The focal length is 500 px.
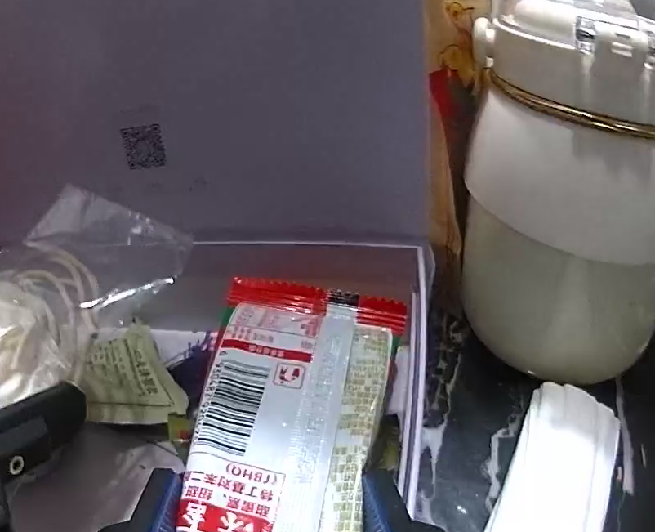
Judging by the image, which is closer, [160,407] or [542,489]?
[542,489]

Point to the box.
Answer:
(412, 297)

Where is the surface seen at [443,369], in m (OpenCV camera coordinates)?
(0.052, 0.044, 0.215)

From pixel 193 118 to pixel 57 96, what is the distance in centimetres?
6.6

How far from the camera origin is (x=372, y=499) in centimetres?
9.9

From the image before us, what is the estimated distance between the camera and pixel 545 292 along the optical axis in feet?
0.569

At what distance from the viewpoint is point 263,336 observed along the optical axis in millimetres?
139

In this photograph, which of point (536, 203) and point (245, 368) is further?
point (536, 203)

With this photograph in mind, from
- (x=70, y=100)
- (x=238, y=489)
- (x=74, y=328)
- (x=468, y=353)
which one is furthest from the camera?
(x=468, y=353)

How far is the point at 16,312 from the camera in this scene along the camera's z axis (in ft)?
0.461

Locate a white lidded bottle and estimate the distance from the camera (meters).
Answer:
(575, 182), 0.146 meters

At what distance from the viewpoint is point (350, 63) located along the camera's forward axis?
0.164 m

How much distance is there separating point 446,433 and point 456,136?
11.7cm

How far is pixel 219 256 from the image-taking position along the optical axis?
212mm

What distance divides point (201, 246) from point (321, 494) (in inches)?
5.20

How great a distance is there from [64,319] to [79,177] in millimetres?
82

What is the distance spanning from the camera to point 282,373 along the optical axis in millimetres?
130

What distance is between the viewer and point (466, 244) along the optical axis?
0.207m

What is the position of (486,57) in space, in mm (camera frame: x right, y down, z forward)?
(58, -77, 165)
